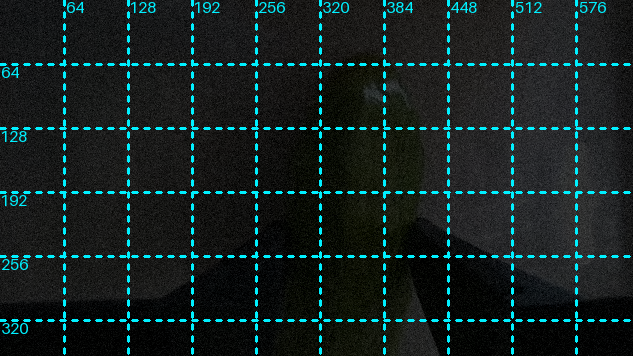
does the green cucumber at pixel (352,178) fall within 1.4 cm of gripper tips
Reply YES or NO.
NO
